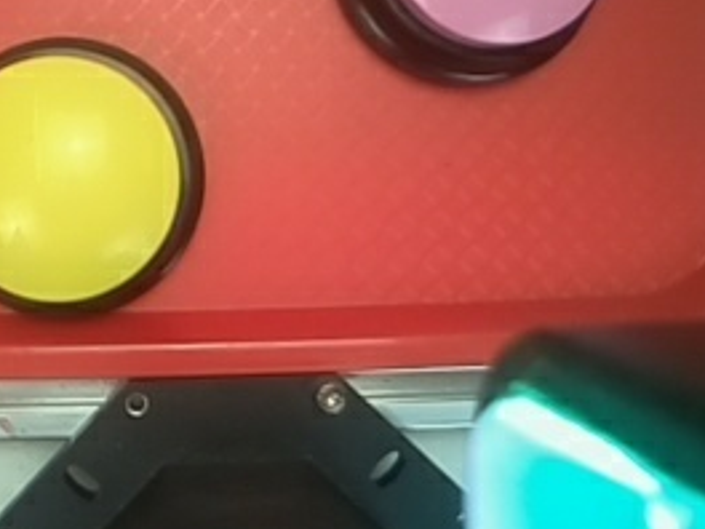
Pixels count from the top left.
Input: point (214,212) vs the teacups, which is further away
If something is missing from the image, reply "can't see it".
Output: can't see it
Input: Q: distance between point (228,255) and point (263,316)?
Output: 0.9 in
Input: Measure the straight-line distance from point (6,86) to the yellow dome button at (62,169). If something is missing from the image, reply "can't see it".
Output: 1.2 in
